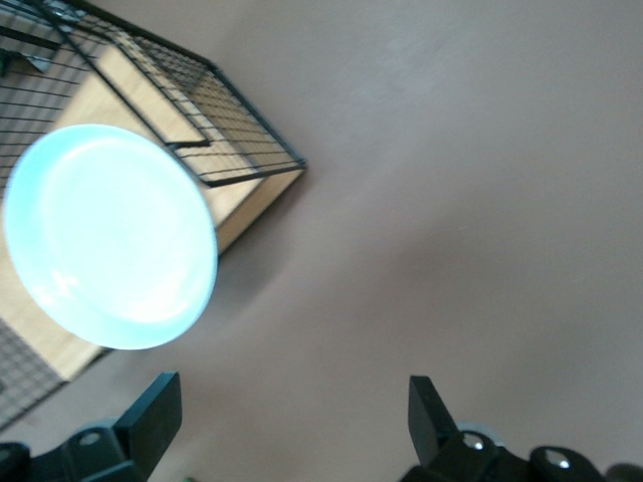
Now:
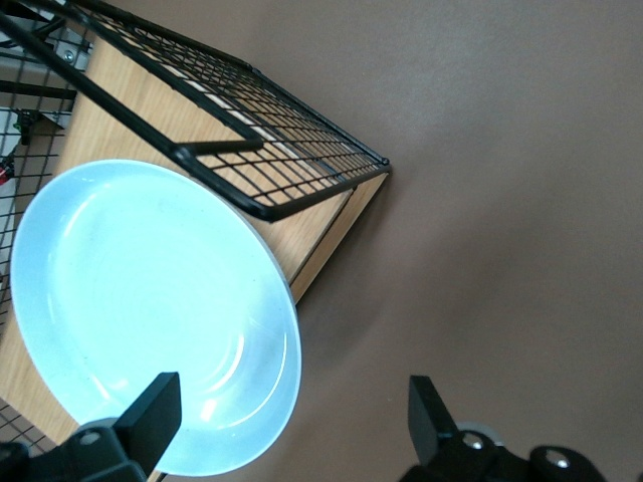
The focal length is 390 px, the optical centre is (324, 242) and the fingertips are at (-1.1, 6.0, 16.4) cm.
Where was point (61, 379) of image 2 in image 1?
[30, 271]
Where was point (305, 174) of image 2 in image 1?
[237, 164]
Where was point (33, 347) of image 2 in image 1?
[13, 244]
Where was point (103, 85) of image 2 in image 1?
[111, 74]
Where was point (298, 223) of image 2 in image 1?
[228, 191]
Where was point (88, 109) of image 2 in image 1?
[94, 86]
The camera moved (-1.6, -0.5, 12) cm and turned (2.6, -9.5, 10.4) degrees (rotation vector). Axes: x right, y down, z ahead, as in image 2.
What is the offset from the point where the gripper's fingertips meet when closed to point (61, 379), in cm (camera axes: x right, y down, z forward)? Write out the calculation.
Match in image 1: (30, 271)
Lens distortion: small
With the camera's turn undone = (30, 271) rotated by (-2.6, 9.5, -10.4) degrees = (129, 327)
Disparity in x = 129 − 61 = 68 px
Pixels from centre = 129 − 324 = -195 px
Depth = (focal length × move right − pixels from centre × move ahead) ÷ disparity = (390 × (-1.6) − (-195) × 12) ÷ 68 = (-624 − (-2340)) ÷ 68 = 1716 ÷ 68 = 25.2 cm
Right of the camera ≈ -17.1 cm
Down from the camera ≈ 9.0 cm
From the fingertips = (right, down, depth) − fingertips = (-17.1, 9.0, 25.2) − (-1.1, 6.0, 16.4) = (-16.0, 3.0, 8.8) cm
Between the fingers? no
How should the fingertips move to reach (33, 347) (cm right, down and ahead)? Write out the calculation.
Match in image 1: (13, 244)
Lens distortion: small
With the camera's turn undone = (13, 244) rotated by (-2.6, 9.5, -10.4) degrees = (112, 306)
Disparity in x = 112 − 33 = 79 px
Pixels from centre = 112 − 324 = -212 px
Depth = (focal length × move right − pixels from centre × move ahead) ÷ disparity = (390 × (-1.6) − (-212) × 12) ÷ 79 = (-624 − (-2544)) ÷ 79 = 1920 ÷ 79 = 24.3 cm
Right of the camera ≈ -18.3 cm
Down from the camera ≈ 6.7 cm
From the fingertips = (right, down, depth) − fingertips = (-18.3, 6.7, 24.3) − (-1.1, 6.0, 16.4) = (-17.2, 0.7, 7.9) cm
Between the fingers? no
